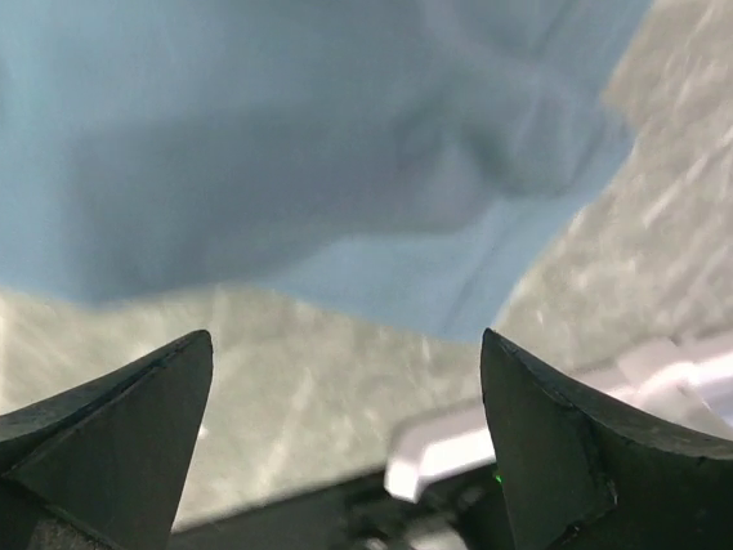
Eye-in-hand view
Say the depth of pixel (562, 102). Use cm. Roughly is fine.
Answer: Around 20 cm.
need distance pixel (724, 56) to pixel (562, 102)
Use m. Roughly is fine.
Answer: I get 0.08 m.
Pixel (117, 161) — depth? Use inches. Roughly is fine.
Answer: The depth is 6 in.
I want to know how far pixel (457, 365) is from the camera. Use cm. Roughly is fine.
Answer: 27 cm.
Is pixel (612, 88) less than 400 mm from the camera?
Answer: yes
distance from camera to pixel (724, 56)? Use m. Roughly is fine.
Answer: Its depth is about 0.22 m.
